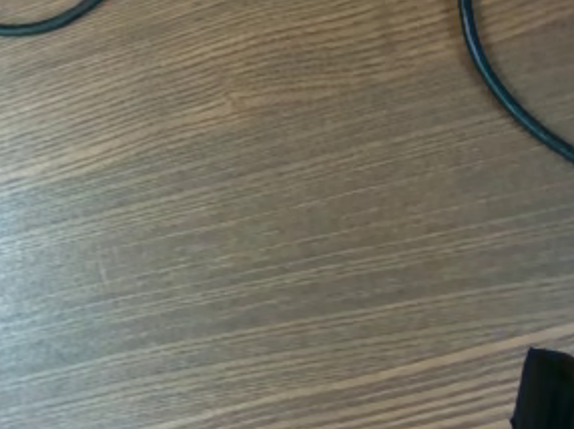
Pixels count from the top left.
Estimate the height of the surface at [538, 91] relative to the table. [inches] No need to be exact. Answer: 0 inches
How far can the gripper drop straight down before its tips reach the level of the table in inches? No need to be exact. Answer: 8 inches
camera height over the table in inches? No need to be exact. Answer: 11 inches
